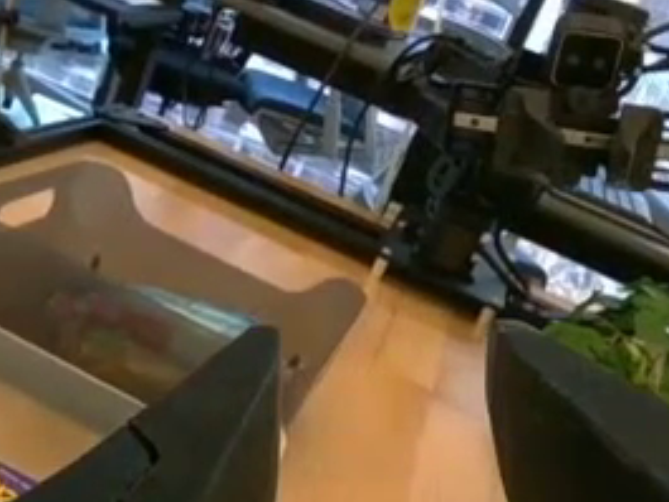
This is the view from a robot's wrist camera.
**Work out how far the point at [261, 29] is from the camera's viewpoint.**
113.2cm

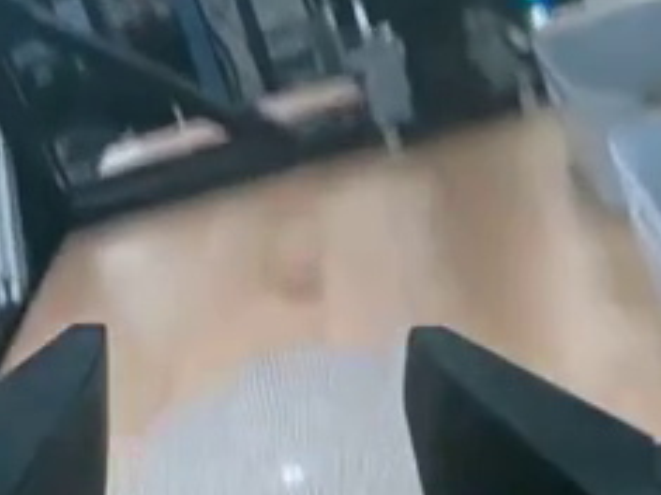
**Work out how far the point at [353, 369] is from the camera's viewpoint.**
48.9cm

